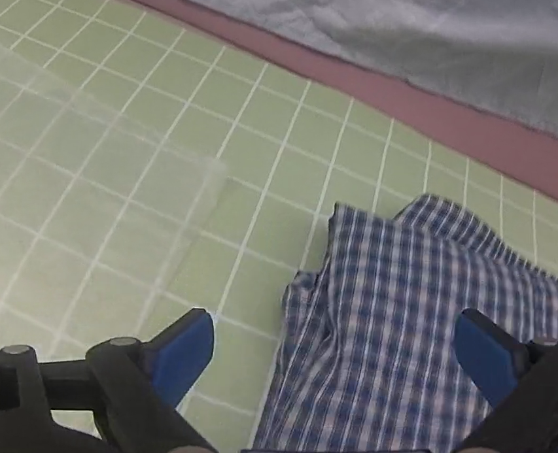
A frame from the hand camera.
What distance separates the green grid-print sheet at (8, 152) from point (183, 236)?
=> 5.2 inches
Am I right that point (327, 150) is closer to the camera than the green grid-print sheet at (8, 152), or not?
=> no
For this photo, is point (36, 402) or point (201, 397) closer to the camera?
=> point (36, 402)
